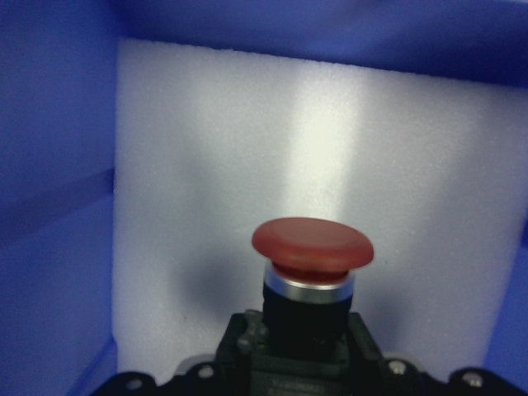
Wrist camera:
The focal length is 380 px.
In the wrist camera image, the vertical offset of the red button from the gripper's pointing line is 4.5 cm up.
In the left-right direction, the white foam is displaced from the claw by 2.6 cm left.
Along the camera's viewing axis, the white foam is 16.9 cm out.
